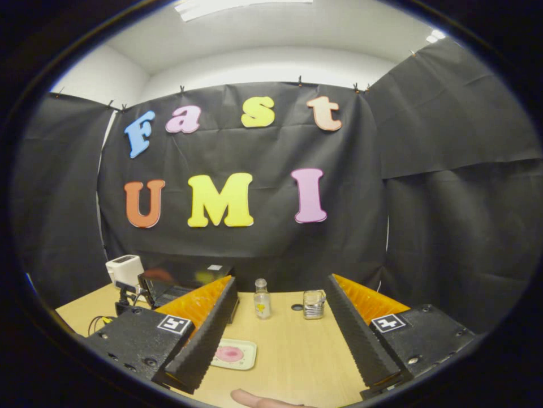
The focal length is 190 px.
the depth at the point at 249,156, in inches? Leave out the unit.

36.1

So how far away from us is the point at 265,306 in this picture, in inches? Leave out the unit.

22.1

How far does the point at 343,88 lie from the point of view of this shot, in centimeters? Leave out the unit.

95.6

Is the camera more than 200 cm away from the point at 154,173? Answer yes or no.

No

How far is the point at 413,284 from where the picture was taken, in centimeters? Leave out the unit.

56.7

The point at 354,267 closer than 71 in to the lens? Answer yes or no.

Yes

